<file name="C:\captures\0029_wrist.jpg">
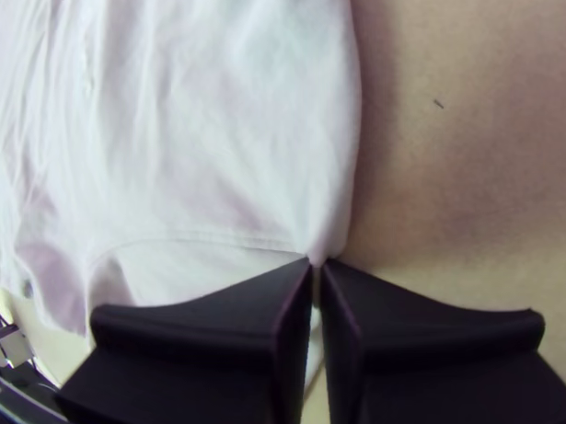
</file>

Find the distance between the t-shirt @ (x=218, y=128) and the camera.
around 11.6cm

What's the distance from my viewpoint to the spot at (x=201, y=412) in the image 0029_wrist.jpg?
around 3.3cm

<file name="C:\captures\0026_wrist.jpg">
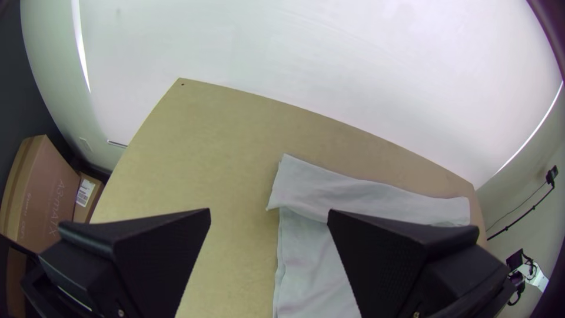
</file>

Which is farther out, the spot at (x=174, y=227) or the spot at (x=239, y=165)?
the spot at (x=239, y=165)

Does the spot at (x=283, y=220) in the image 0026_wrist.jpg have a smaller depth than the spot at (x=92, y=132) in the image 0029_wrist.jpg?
no

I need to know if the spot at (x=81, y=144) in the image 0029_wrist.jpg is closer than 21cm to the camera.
yes

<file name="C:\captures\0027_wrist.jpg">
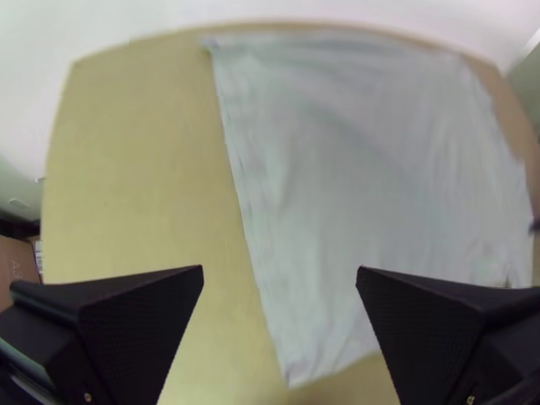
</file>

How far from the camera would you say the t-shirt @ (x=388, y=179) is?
around 33.6cm

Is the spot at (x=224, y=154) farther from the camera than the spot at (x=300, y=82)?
no

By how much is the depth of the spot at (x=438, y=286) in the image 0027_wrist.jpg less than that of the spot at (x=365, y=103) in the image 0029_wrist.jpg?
3.5cm

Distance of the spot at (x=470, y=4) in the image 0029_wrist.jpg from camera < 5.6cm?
no

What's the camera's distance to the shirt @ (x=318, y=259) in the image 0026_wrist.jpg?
around 28.1cm

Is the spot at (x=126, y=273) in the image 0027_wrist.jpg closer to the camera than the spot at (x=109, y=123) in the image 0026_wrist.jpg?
yes

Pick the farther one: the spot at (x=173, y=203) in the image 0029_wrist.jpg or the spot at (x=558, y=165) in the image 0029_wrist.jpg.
the spot at (x=173, y=203) in the image 0029_wrist.jpg

